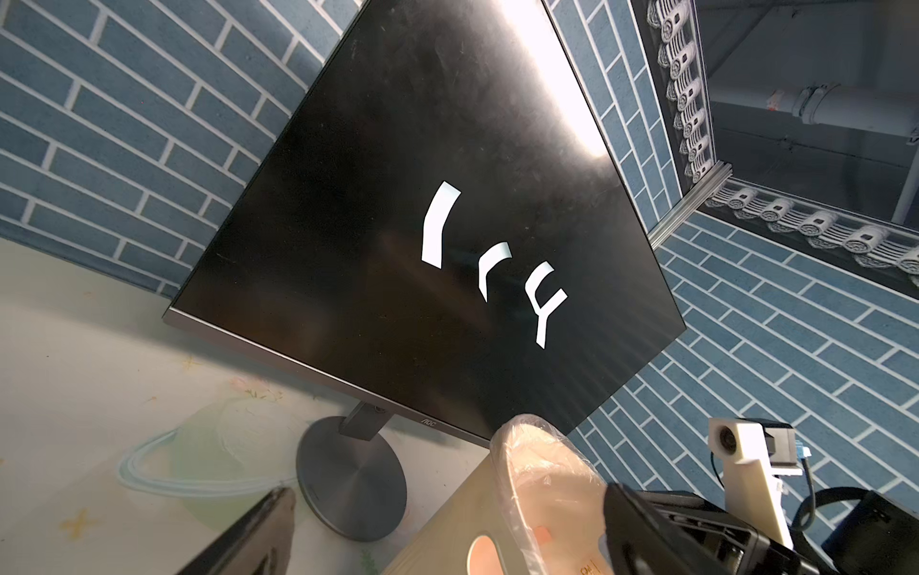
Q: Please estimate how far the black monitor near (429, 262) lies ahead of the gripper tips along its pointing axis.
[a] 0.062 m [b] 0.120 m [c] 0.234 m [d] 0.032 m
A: [c] 0.234 m
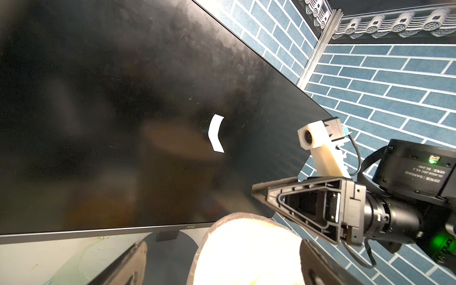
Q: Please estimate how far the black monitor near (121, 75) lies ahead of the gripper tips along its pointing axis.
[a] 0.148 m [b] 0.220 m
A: [a] 0.148 m
